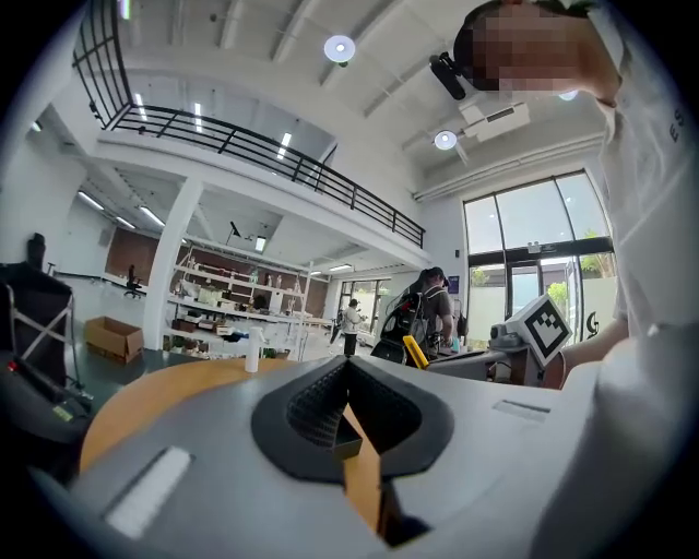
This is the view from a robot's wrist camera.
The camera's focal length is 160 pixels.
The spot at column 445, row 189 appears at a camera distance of 394.4 cm.
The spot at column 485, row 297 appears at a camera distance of 320.5 cm.
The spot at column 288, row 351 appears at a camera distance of 254.7 cm.
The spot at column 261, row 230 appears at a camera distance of 375.6 cm.
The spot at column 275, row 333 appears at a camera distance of 259.2 cm.
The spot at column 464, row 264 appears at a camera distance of 352.0 cm.
